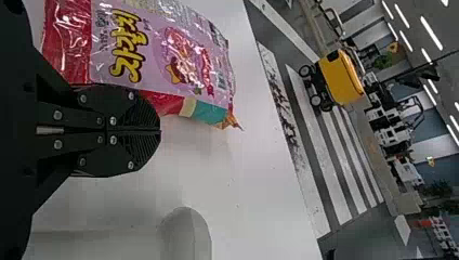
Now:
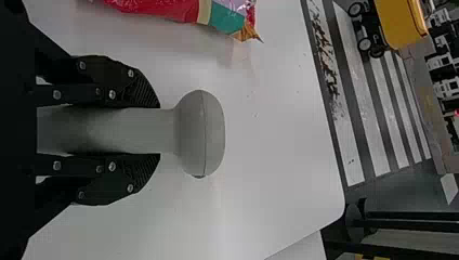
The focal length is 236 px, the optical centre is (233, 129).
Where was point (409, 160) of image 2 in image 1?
[366, 206]
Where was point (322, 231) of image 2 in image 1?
out of view
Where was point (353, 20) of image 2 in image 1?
[304, 79]
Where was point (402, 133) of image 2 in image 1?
[356, 180]
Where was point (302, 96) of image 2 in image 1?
[278, 172]
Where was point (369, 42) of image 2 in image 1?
[319, 99]
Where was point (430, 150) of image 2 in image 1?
[382, 193]
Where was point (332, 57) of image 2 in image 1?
[290, 112]
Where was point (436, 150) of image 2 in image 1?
[387, 193]
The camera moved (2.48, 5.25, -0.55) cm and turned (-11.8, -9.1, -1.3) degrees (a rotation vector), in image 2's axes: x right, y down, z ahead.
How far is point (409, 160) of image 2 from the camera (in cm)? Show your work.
Match in image 1: (366, 206)
Lens distortion: small
Without the rotation = (366, 206) rotated by (11.8, 9.1, 1.3) degrees = (411, 164)
Parallax in y = 164 − 160 = 4 px, too small to triangulate
Depth ≈ 364.7 cm
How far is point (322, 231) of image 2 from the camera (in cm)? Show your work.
Match in image 1: out of view, so can't triangulate
Depth ≈ 166.5 cm
